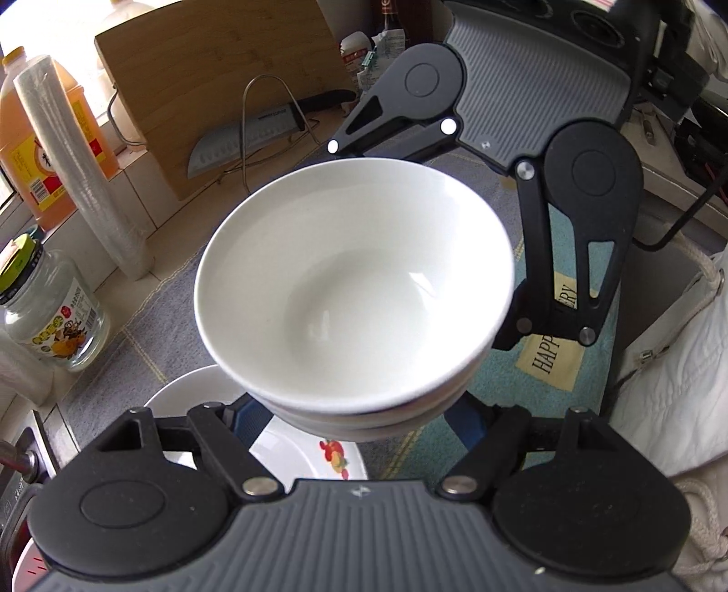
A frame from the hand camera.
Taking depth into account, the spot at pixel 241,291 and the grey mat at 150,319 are 25 cm apart.
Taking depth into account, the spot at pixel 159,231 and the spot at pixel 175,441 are 42 cm apart.
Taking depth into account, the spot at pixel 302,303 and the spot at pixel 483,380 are 16 cm apart.
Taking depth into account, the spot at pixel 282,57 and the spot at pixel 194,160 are 21 cm apart.
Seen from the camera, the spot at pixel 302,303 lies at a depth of 15 cm.
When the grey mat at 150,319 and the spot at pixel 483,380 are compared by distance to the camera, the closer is the spot at pixel 483,380.
